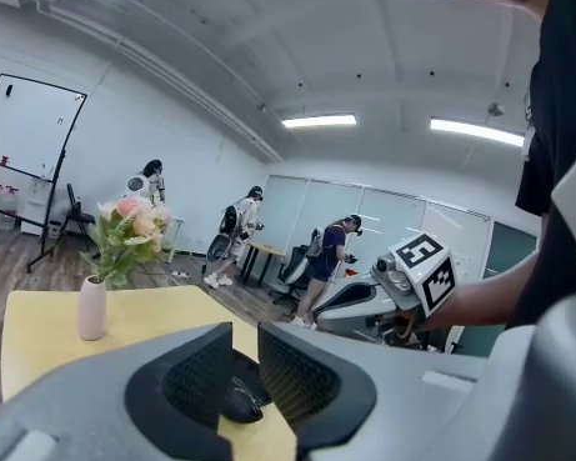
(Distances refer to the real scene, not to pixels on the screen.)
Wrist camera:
the spot at 115,153–the spot at 114,310 distance:
10 feet.
lens-to-spot at 115,153 distance:
6 feet.
the spot at 265,355 distance from the spot at 134,98:
12 feet.
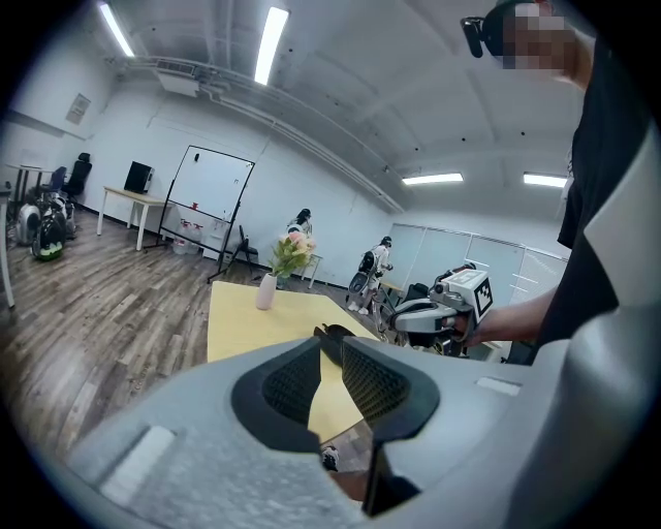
the spot at 365,120–the spot at 263,310 distance:
13 feet.
lens-to-spot at 352,257 distance:
14 feet.
the spot at 203,323 distance from the spot at 352,257:
12 feet.
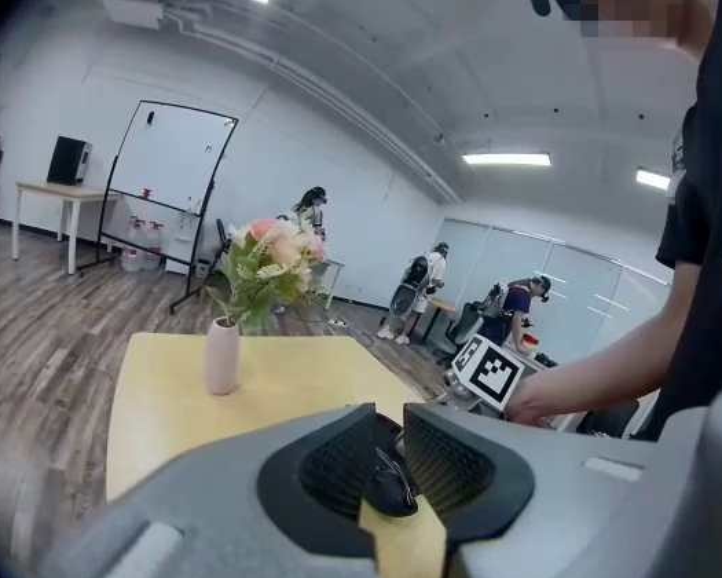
the spot at 508,174–the spot at 565,223 distance:
5 feet.
lens-to-spot at 464,256 distance:
12 feet.
the spot at 464,256 distance from the spot at 513,152:
6 feet.
